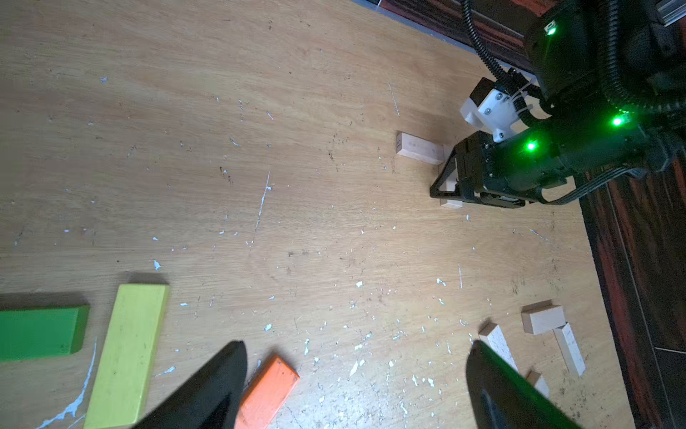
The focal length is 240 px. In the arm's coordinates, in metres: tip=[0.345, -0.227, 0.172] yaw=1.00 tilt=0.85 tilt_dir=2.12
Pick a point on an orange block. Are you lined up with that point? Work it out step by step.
Orange block: pixel (267, 393)
Where the gripper would land, going straight down: (277, 314)
Error right in the image ≈ -0.005 m
Error up in the image ≈ -0.058 m
Image right, in the arm's axes = (cos(yaw), sin(yaw)) = (cos(1.00), sin(1.00)) = (0.540, 0.841)
Image up, in the arm's axes = (-sin(yaw), cos(yaw)) = (-0.841, 0.540)
Move = error right × image right + error up × image up = -0.005 × (0.540, 0.841) + (-0.058) × (-0.841, 0.540) = (0.046, -0.036) m
Goal = tip + move = (0.345, -0.227) + (0.046, -0.036) = (0.391, -0.263) m
Length of the move = √(0.046² + (-0.036)²) = 0.058 m
Lined up (within 0.02 m)? 0.058 ≥ 0.02, so no
